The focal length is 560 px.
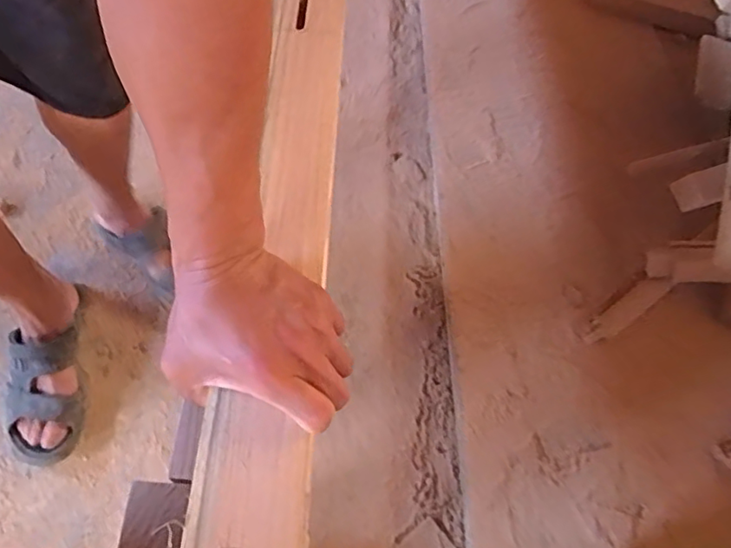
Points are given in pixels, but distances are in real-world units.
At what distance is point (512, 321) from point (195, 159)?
636 mm

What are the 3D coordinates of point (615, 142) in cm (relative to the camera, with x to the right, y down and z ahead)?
(44.8, -24.2, 103.8)

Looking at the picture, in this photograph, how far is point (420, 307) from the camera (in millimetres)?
906

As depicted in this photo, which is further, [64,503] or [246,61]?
[64,503]

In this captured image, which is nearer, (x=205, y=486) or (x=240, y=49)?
(x=240, y=49)

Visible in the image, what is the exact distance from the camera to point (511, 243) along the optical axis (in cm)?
90.1

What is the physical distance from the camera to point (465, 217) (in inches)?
36.52

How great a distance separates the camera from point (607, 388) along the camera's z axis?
80.5cm

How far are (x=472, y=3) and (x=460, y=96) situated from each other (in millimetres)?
387

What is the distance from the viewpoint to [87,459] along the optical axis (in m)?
0.776

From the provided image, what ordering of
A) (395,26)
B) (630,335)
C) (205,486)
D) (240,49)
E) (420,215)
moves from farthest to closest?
1. (395,26)
2. (420,215)
3. (630,335)
4. (205,486)
5. (240,49)

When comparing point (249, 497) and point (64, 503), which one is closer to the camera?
point (249, 497)

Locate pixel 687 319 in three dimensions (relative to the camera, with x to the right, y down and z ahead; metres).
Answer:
(0.452, 0.060, 0.845)

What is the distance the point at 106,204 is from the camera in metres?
0.801

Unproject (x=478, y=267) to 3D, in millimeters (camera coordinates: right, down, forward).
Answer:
(172, -14, 894)

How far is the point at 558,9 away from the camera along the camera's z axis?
50.60 inches

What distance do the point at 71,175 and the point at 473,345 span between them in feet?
2.504

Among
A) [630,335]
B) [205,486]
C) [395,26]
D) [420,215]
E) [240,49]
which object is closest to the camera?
[240,49]

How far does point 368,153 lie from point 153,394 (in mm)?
570

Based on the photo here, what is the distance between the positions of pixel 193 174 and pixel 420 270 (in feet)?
2.163

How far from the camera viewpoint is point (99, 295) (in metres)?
0.890

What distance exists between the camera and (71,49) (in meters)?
0.502

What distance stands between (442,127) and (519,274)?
0.326m
